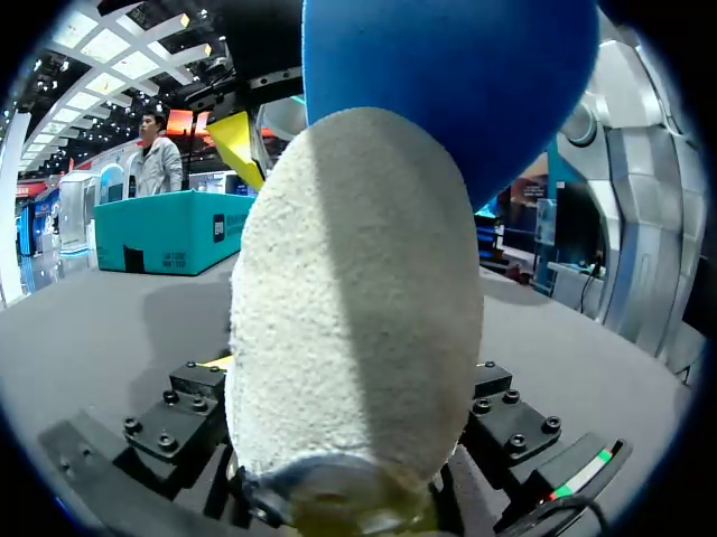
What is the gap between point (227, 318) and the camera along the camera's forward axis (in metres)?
0.218

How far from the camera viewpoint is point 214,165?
172.90 inches

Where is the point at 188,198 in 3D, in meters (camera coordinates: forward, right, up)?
(0.299, -0.256, 0.110)

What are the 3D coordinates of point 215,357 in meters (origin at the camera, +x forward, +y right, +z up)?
(0.152, -0.104, -0.069)

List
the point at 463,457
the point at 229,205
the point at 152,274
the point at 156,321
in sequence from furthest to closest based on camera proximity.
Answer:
the point at 229,205
the point at 152,274
the point at 156,321
the point at 463,457

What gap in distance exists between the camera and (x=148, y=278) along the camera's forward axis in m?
0.297

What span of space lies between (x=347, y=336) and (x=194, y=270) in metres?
0.385

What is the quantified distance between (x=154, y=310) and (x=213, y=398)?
0.234m

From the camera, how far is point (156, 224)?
0.297m

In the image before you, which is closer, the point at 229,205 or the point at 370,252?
the point at 370,252

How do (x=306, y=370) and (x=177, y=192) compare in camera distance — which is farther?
(x=177, y=192)

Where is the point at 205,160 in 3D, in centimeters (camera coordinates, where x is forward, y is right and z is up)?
(428.3, -333.0, 246.4)

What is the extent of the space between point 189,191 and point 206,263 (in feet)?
0.437

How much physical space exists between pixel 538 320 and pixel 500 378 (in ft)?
0.847

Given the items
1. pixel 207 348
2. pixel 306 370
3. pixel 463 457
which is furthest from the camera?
pixel 207 348

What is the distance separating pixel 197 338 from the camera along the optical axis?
171 mm

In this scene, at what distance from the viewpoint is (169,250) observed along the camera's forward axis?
31.3 centimetres

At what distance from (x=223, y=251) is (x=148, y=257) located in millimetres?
168

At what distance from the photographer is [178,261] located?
1.050ft

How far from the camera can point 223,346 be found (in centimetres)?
16.8

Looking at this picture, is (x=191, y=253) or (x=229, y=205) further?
(x=229, y=205)

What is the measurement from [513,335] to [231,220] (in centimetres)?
54.8

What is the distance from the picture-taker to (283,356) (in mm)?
45
